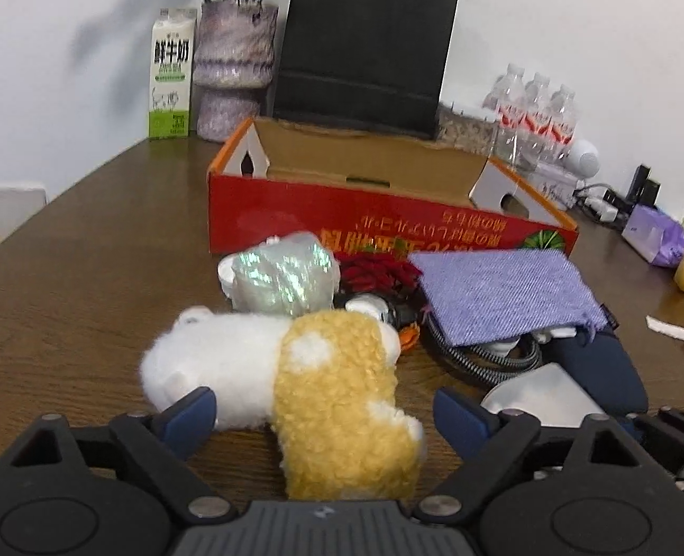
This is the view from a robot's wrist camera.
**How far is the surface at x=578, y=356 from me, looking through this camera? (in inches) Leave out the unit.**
9.3

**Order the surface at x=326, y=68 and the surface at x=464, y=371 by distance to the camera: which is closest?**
surface at x=464, y=371

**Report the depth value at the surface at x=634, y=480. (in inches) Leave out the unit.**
2.1

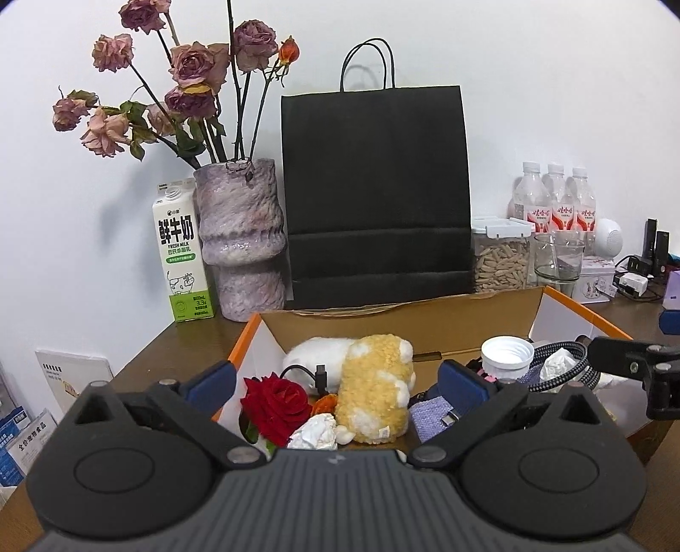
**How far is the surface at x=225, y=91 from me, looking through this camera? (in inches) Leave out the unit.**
18.6

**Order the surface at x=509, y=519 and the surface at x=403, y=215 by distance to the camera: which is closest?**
surface at x=509, y=519

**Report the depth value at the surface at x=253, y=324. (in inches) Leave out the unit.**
11.4

